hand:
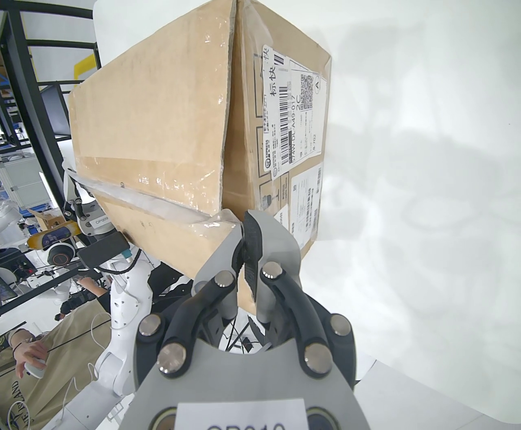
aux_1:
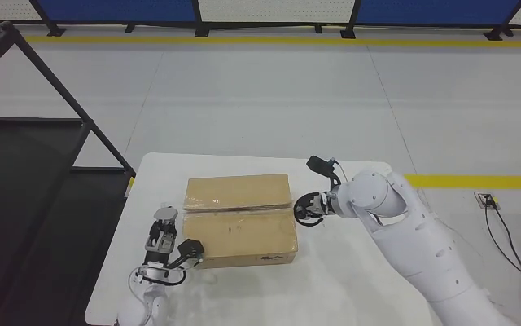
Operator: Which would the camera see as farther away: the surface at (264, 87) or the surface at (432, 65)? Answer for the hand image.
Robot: The surface at (432, 65)
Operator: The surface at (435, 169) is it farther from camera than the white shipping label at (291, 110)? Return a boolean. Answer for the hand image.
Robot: True
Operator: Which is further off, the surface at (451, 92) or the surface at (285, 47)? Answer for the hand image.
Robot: The surface at (451, 92)
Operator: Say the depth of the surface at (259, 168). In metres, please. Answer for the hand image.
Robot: 0.136 metres
